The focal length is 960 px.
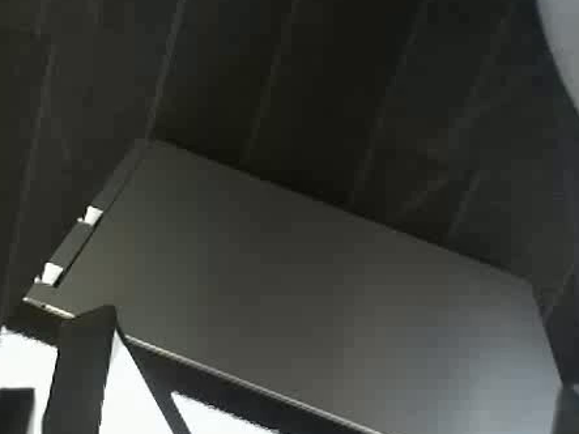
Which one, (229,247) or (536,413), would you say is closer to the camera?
(536,413)

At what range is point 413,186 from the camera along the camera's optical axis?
4.292 ft

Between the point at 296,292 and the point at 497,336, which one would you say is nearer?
the point at 296,292

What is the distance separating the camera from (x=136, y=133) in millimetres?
1300

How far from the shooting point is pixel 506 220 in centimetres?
132.1

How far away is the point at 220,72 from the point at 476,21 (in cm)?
31.3

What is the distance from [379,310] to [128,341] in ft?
1.156

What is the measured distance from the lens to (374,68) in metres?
1.255

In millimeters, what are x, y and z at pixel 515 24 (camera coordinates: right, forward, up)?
(260, 1228, 225)

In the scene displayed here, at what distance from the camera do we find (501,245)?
1.336 metres

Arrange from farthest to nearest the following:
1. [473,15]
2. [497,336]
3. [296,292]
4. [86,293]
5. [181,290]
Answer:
[473,15] → [497,336] → [296,292] → [181,290] → [86,293]

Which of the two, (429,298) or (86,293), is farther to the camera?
(429,298)

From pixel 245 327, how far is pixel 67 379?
230 mm

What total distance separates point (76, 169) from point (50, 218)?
3.49 inches

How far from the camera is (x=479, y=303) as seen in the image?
1.199 metres

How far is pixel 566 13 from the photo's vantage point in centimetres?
84.7

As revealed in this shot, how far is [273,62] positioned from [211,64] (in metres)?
0.080

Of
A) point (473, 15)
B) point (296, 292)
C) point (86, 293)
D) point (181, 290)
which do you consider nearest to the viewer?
point (86, 293)

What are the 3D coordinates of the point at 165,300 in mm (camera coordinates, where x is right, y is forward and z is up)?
(-116, 891, -78)

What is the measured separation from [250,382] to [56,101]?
0.625 m

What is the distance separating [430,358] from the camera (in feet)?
3.284

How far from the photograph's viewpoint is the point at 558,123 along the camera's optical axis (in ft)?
4.170

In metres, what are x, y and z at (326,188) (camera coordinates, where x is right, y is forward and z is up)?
(0.045, 1.314, 0.036)
